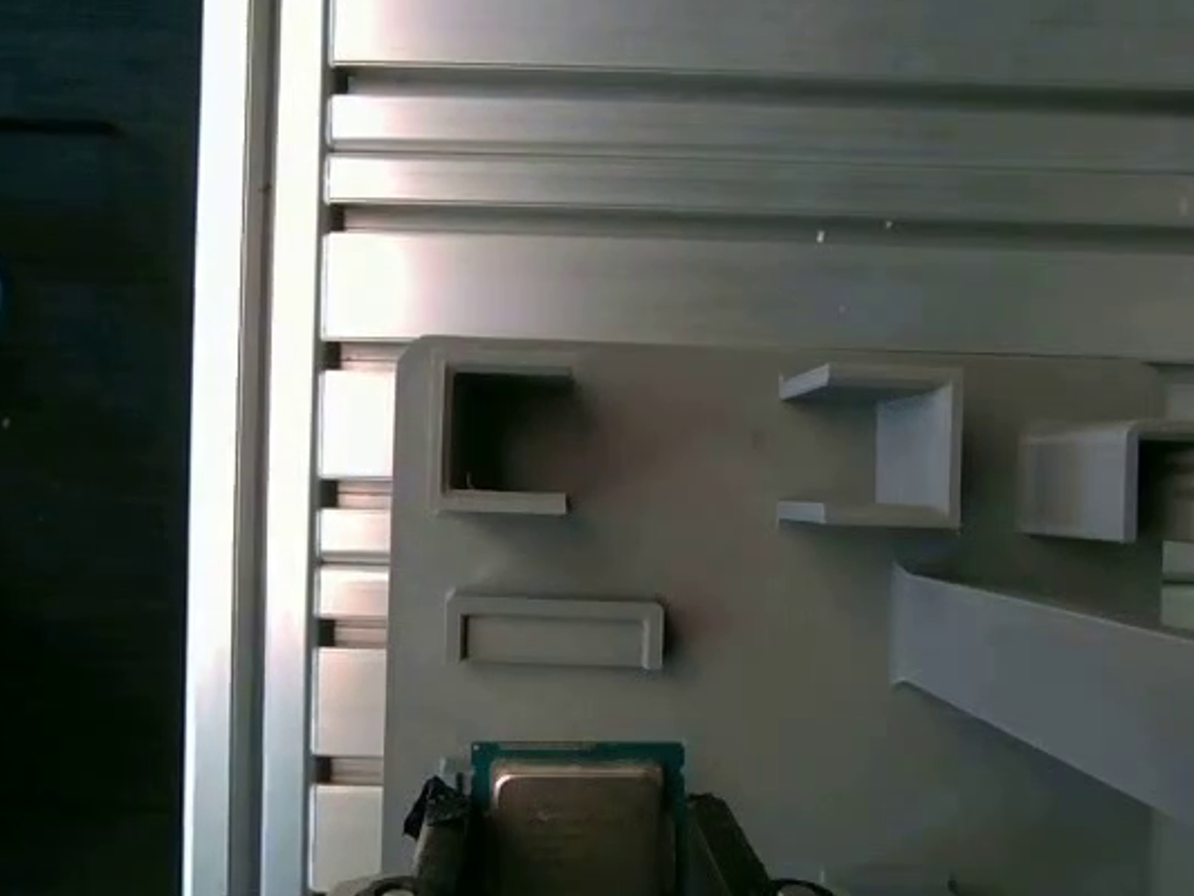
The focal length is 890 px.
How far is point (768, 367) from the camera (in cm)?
25.0
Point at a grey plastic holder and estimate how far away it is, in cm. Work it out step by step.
Location: (1103, 479)
Edges: (1129, 542), (1132, 421)
Apparent span = √((1132 - 1129)² + (542 - 421)²) = 121 px
Real span ≈ 2.9 cm
Depth = focal length × real span / apparent span = 890 × 2.9 / 121 = 21.3 cm
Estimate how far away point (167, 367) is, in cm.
111.1
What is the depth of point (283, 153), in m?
0.257
